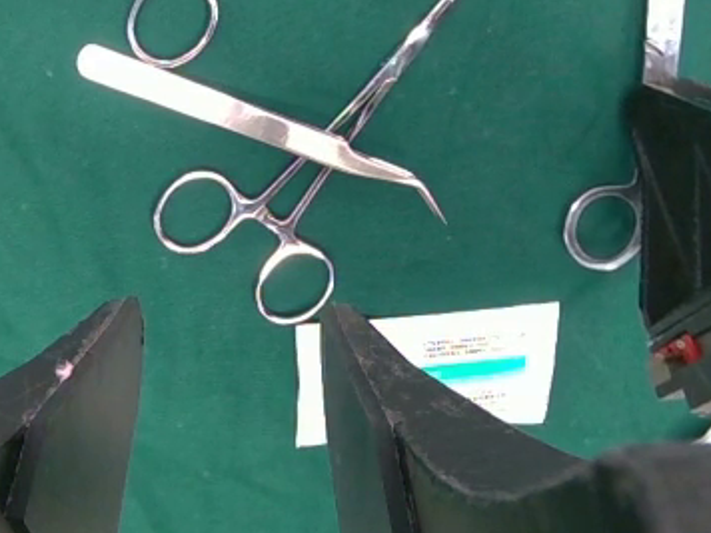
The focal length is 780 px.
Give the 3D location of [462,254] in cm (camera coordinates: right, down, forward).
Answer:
(3.5, -0.4, 27.2)

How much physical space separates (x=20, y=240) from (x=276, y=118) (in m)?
0.088

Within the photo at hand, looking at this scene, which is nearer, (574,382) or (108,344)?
(108,344)

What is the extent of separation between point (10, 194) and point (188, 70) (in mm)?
66

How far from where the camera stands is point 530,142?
262 mm

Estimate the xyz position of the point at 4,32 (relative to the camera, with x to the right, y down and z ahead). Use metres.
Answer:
(-0.100, -0.067, 0.210)

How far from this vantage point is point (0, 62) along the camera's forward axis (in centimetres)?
21.3

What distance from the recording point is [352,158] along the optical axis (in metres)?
0.247

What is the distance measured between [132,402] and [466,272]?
6.32 inches

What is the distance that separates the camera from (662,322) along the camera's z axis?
0.218m

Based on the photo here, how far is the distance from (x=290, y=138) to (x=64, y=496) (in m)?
0.167

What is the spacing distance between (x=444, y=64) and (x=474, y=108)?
1.8cm

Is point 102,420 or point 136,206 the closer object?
point 102,420

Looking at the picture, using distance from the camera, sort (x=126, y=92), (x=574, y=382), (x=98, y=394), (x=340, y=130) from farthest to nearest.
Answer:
(x=574, y=382)
(x=340, y=130)
(x=126, y=92)
(x=98, y=394)

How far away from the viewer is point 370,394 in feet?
0.319

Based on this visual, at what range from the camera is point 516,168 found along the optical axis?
0.265m

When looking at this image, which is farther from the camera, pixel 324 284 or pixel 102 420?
pixel 324 284

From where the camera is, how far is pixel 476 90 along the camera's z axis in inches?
9.91

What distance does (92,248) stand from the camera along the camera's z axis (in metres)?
0.240

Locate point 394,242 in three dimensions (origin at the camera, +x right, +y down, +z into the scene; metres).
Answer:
(0.012, -0.008, 0.264)

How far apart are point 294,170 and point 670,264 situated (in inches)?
4.42

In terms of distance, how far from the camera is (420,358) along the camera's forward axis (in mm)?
282

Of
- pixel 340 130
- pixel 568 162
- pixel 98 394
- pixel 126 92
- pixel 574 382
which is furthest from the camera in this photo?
pixel 574 382
